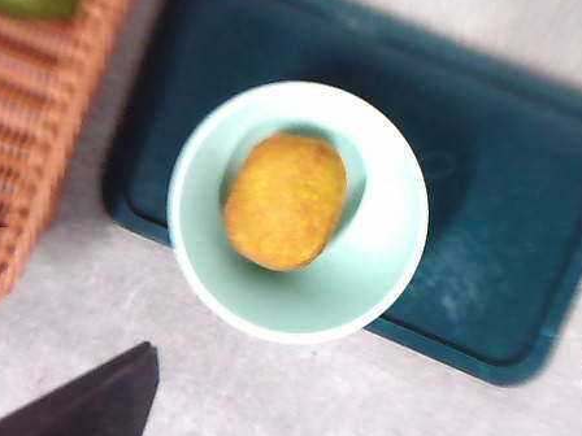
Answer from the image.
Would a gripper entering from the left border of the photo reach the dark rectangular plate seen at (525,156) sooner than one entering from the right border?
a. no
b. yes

a

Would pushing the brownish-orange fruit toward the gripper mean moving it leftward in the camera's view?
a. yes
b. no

b

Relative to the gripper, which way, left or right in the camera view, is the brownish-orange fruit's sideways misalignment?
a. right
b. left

b

